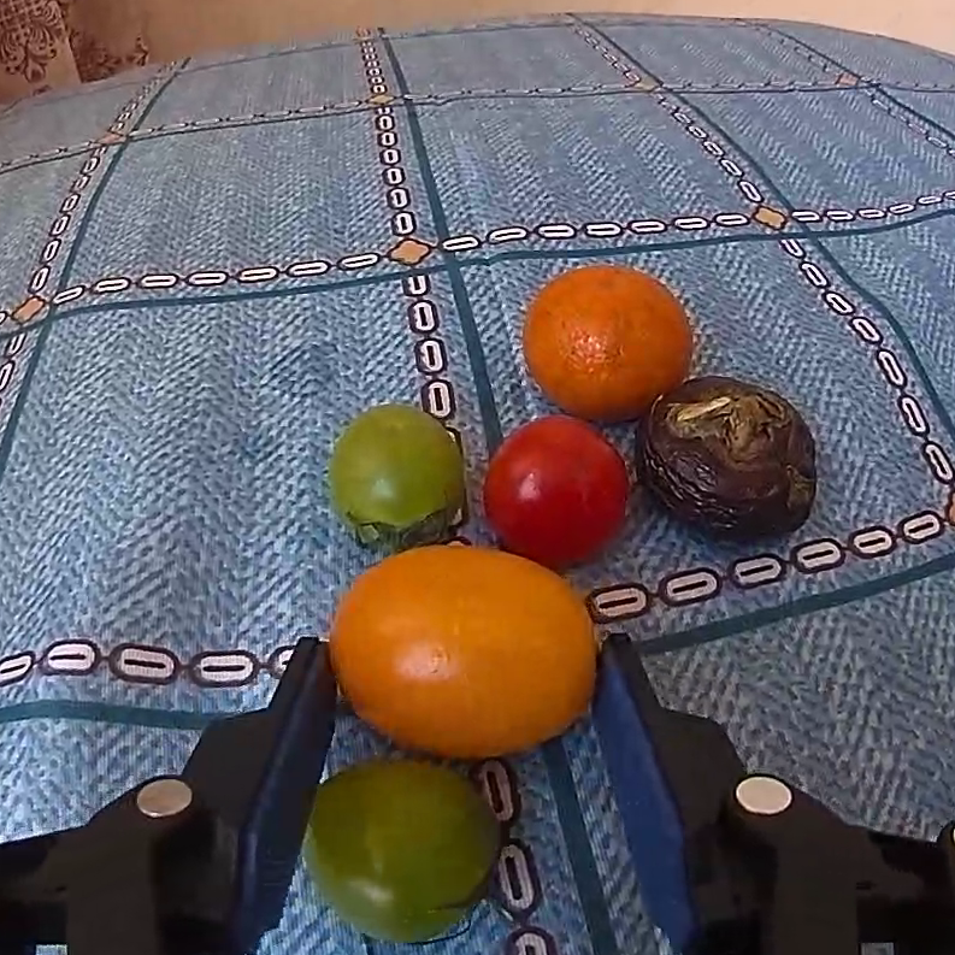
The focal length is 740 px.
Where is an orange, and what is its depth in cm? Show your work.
Position in the image: (467, 652)
Opposite edges: (331, 652), (595, 652)
Size in pixels = 595 - 331 = 264 px
Actual size ≈ 4.2 cm
Distance from the camera = focal length × actual size / size in pixels = 740 × 4.2 / 264 = 11.8 cm
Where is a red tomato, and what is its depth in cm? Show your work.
Position in the image: (554, 483)
Opposite edges: (490, 460), (622, 520)
Size in pixels = √((622 - 490)² + (520 - 460)²) = 145 px
Actual size ≈ 2.9 cm
Distance from the camera = focal length × actual size / size in pixels = 740 × 2.9 / 145 = 14.8 cm
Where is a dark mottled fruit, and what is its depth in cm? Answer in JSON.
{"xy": [727, 457], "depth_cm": 14.2}
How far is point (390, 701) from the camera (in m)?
0.11
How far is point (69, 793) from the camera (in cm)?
11.4
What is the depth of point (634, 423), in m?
0.17
